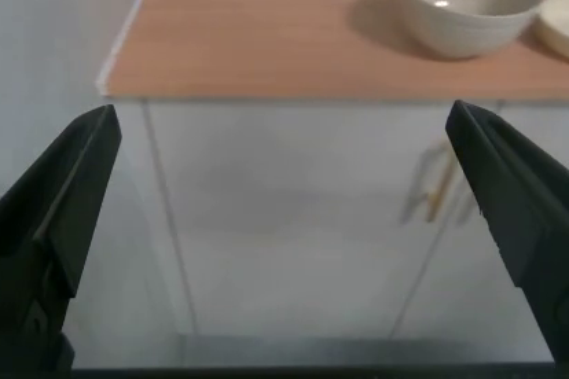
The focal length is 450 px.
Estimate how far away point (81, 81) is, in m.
0.422
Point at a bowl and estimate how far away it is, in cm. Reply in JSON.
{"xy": [469, 0], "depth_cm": 52.5}
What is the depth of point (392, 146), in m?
0.525
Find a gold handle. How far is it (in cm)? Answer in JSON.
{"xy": [436, 198], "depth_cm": 57.3}
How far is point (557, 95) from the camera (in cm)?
44.9
